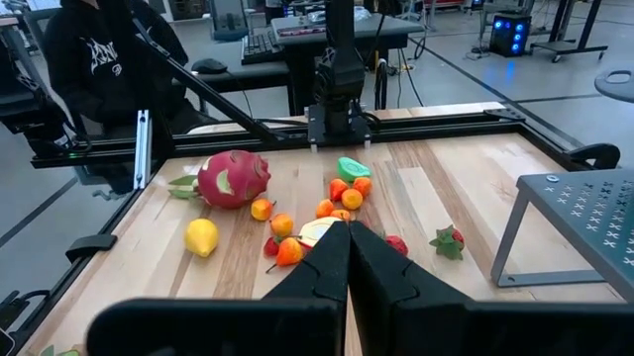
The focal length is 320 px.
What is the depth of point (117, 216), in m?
0.51
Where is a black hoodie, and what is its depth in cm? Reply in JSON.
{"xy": [89, 83], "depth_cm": 108.8}
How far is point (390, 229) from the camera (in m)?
0.44
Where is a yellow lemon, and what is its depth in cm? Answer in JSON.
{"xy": [201, 235], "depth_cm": 40.8}
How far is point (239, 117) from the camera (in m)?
0.63
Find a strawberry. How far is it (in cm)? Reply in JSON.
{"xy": [271, 246], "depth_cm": 41.0}
